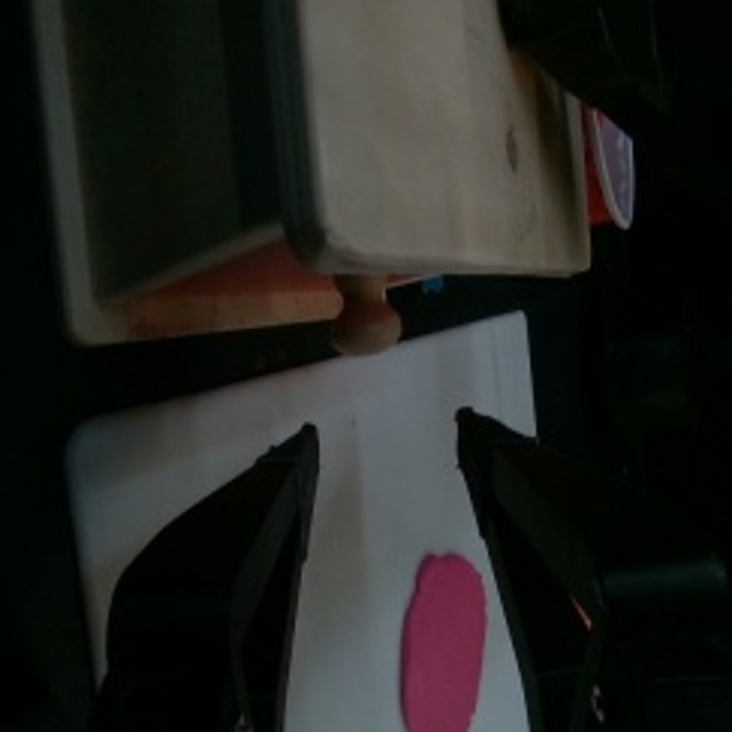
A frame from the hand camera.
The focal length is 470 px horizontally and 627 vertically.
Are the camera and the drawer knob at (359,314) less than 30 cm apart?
yep
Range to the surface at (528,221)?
13.1 cm
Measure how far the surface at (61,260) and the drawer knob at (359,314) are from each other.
8.6 cm
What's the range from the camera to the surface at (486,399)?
33.2 cm
